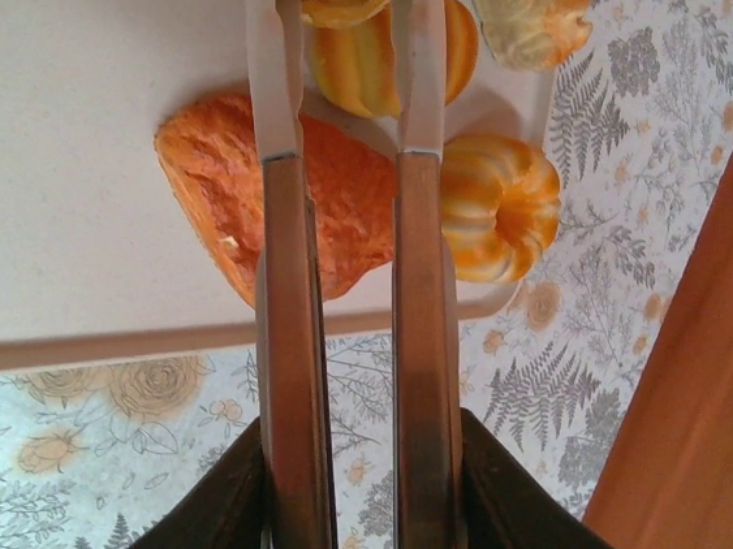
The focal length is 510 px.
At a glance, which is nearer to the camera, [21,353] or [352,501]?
[21,353]

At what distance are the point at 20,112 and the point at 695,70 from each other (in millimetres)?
512

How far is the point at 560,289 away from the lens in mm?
412

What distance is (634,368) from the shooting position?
0.52 meters

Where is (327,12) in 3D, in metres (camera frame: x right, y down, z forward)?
(-0.009, -0.060, 0.114)

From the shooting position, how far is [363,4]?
11.3 centimetres

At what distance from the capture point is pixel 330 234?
222 mm

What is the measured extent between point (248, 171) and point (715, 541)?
0.55 m

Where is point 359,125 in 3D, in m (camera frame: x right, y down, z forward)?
(-0.004, -0.079, 0.266)

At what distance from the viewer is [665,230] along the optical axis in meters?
0.49

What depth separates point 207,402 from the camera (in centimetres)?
26.0

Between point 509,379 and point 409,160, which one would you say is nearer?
point 409,160

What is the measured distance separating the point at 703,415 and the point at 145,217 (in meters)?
0.56

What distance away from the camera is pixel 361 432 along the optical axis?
0.33m

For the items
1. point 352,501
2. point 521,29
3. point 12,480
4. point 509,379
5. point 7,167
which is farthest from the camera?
point 509,379

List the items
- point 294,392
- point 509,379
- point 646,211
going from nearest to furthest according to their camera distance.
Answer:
point 294,392 < point 509,379 < point 646,211

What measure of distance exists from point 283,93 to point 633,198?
1.413 feet

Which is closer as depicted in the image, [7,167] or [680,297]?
[7,167]

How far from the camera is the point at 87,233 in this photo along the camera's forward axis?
207 mm

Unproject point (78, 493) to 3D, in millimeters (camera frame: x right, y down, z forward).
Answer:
(-135, 103, 233)

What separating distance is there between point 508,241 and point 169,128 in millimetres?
191

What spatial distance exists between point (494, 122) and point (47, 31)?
0.24m

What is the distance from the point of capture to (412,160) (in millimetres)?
85
